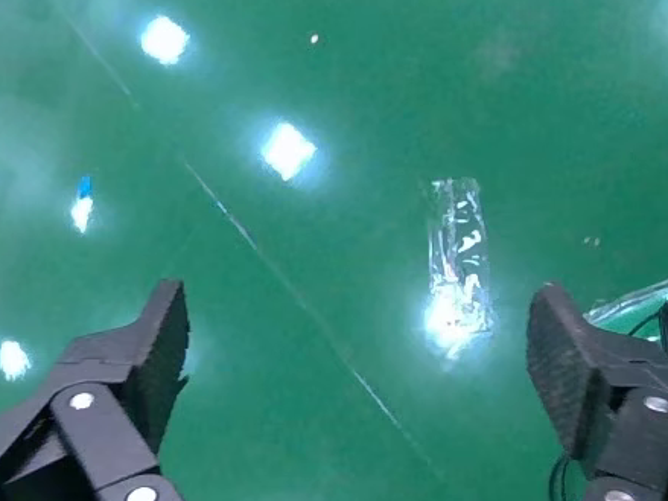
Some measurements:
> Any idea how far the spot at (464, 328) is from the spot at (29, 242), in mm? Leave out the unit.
559
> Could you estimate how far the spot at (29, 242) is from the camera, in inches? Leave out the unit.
29.3
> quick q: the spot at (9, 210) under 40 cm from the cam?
No
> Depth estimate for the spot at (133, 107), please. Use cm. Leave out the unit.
65.6
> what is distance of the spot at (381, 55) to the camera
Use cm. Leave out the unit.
46.6
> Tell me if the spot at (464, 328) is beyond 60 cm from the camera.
No
